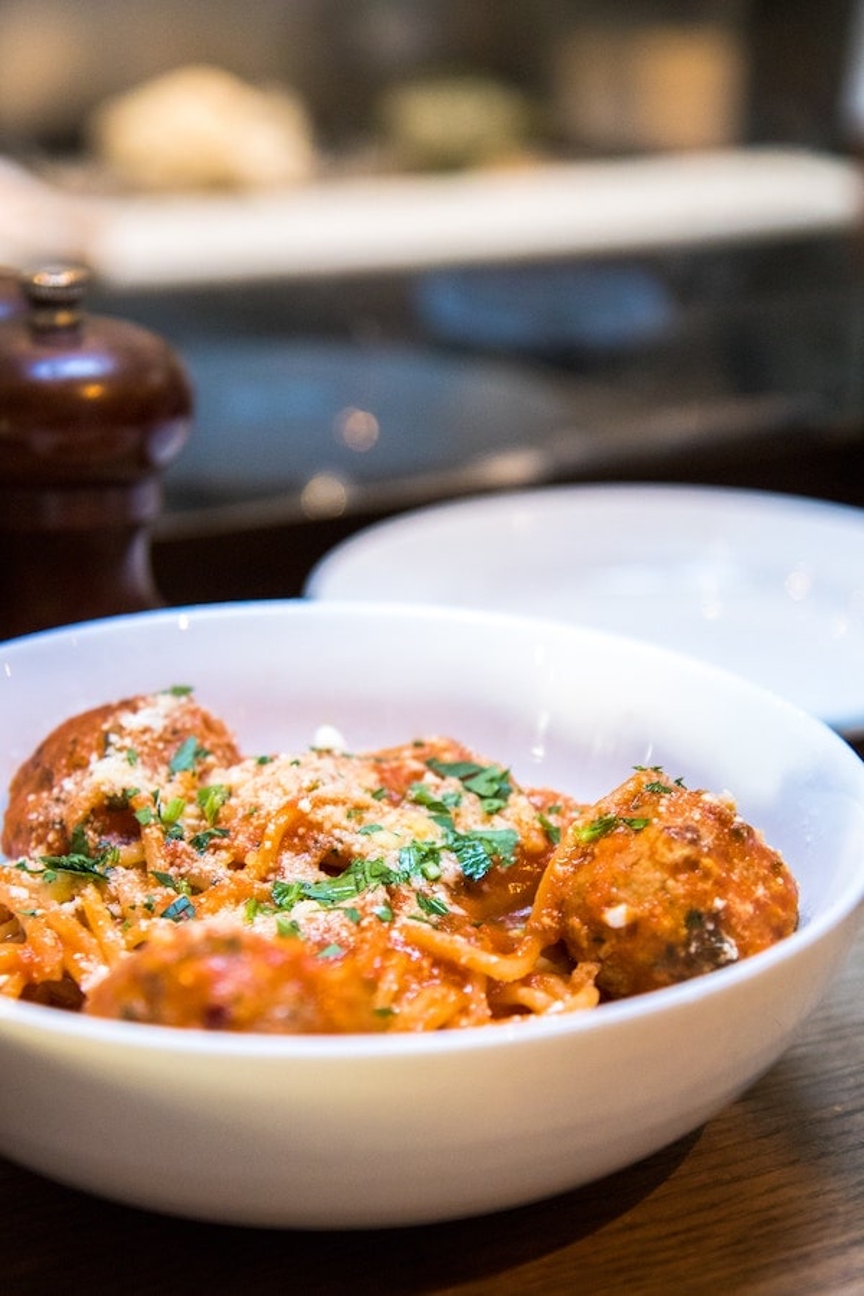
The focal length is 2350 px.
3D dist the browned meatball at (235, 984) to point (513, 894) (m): 0.11
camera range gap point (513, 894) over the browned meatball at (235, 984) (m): 0.09
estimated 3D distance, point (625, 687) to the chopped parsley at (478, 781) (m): 0.06
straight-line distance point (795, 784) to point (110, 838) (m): 0.15
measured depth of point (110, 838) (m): 0.50
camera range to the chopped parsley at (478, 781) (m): 0.52
